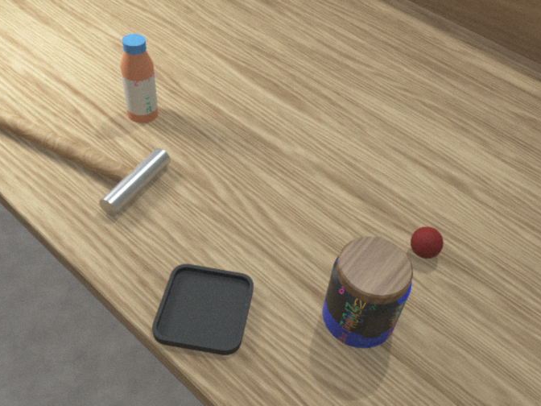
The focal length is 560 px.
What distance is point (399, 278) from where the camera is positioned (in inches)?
21.46

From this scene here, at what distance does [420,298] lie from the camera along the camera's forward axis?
0.651 meters

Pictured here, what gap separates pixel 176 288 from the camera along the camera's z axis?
0.636 m

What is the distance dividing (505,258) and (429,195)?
0.133 metres

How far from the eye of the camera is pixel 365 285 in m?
0.537

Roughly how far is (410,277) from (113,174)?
1.307 ft

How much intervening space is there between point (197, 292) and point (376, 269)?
0.679 ft

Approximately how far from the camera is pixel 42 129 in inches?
30.16

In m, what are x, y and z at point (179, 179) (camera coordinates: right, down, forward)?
(-0.121, -0.032, 0.756)

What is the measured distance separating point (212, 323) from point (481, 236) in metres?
0.368

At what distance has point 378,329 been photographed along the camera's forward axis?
570 millimetres

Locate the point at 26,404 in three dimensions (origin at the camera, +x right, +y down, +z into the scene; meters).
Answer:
(-0.588, 0.487, 1.390)

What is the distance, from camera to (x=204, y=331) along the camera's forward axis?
0.602m

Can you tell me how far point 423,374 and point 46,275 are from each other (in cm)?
132.6

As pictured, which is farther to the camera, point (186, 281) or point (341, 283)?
point (186, 281)

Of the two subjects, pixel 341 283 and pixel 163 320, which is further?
pixel 163 320

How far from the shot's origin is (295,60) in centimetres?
96.9

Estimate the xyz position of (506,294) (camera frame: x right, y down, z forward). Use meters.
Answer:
(0.286, 0.111, 0.663)

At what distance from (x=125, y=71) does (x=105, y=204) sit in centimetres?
19.3

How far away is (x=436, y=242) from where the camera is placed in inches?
26.19
